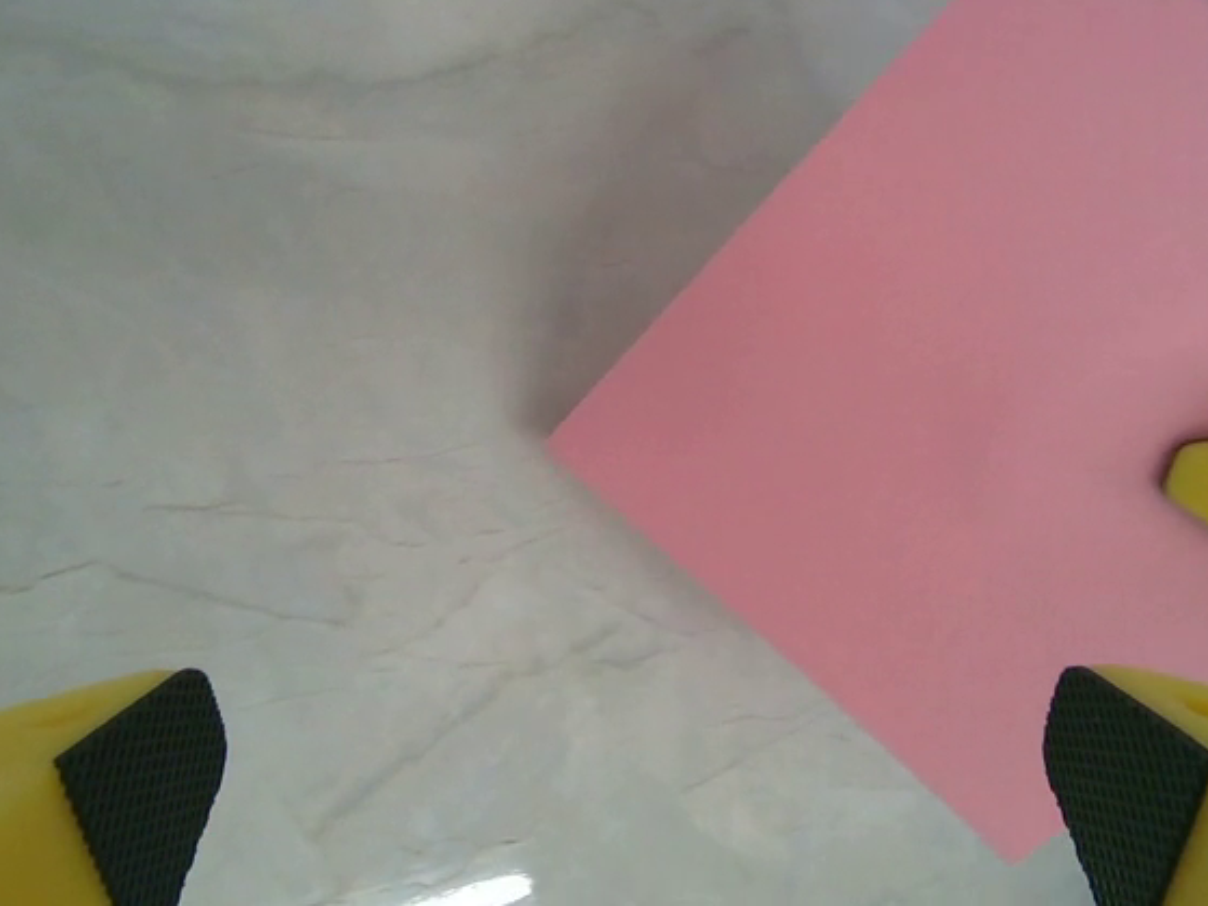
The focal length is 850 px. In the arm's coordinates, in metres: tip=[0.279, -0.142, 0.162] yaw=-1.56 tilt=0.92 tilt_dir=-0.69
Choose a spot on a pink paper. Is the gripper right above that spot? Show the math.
Pink paper: at (1040, 269)
Where the gripper would land: (232, 632)
Offset right in the image ≈ 0.144 m
Offset up in the image ≈ 0.085 m
Image right, in the arm's axes = (cos(yaw), sin(yaw)) = (cos(-1.56), sin(-1.56)) = (0.011, -1.000)
Image up, in the arm's axes = (-sin(yaw), cos(yaw)) = (1.000, 0.011)
Move = offset right · image right + offset up · image up = 0.144 · (0.011, -1.000) + 0.085 · (1.000, 0.011) = (0.087, -0.143) m
Target = tip + move = (0.279, -0.142) + (0.087, -0.143) = (0.366, -0.285) m
Length of the move = √(0.087² + (-0.143)²) = 0.167 m
Lined up (within 0.02 m)? 0.167 ≥ 0.02, so no
